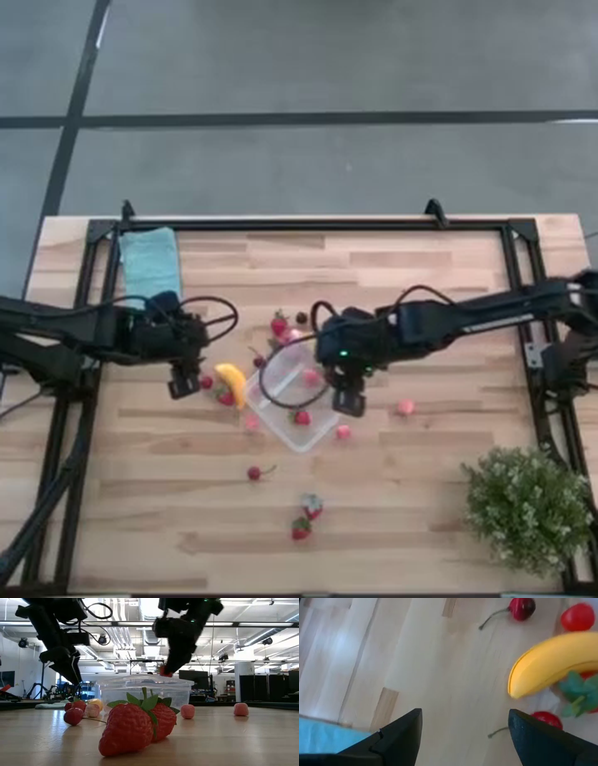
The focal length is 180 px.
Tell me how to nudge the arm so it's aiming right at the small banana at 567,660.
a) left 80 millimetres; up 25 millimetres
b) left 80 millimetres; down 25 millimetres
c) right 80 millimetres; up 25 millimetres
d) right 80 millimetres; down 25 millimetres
c)
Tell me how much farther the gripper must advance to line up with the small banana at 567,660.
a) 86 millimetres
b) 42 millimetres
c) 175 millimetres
b)
